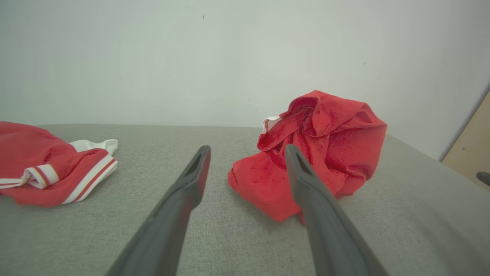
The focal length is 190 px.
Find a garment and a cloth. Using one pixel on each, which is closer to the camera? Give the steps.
Garment: pixel (329, 124), depth ≈ 24.2 cm
Cloth: pixel (51, 173), depth ≈ 19.6 cm
Compare the depths: 19.6 < 24.2
Answer: cloth
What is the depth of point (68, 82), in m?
0.479
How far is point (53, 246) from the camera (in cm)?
16.9
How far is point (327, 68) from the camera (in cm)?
64.6
